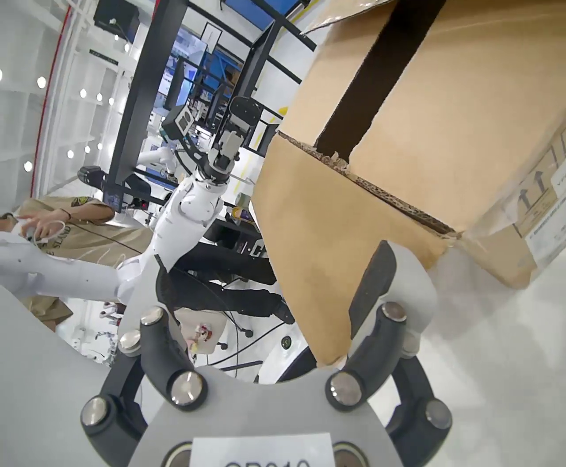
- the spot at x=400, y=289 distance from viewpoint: 3.1 in.
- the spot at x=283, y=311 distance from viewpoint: 50.7 in.
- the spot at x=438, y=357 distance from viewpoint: 8.4 in.
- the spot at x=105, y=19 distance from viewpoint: 88.8 in.
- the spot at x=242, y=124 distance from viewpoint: 16.5 in.
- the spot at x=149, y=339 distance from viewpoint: 3.0 in.
